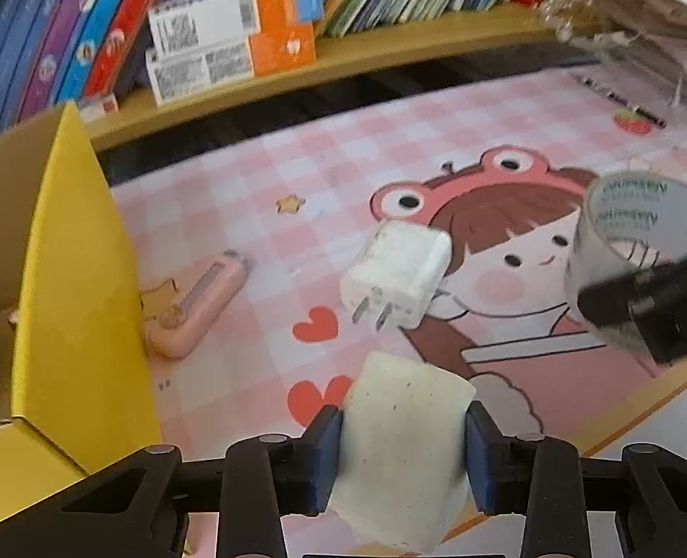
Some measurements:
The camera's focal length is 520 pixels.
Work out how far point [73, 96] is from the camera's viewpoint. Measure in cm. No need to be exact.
42

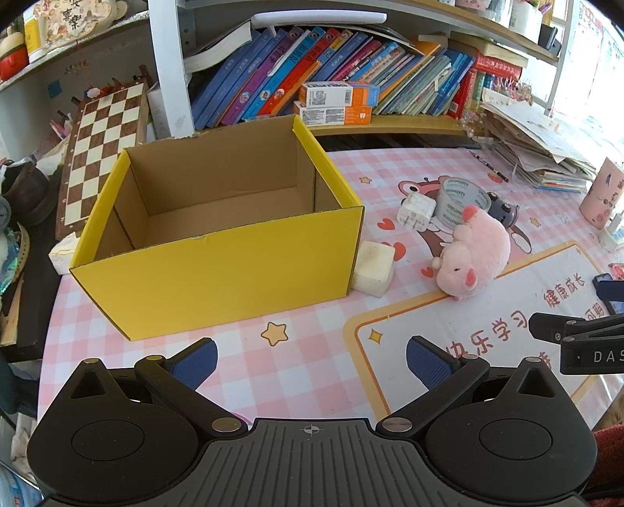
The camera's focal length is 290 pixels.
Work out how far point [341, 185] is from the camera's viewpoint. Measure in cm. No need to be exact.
24

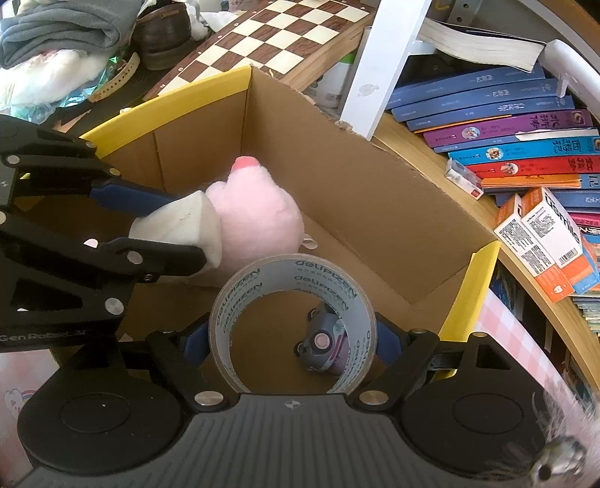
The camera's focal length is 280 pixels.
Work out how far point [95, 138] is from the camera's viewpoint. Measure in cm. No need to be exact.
14

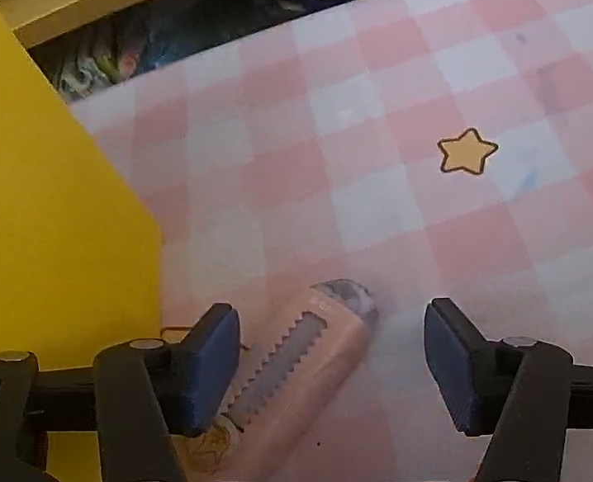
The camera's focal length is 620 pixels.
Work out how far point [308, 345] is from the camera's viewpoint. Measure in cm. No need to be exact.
16

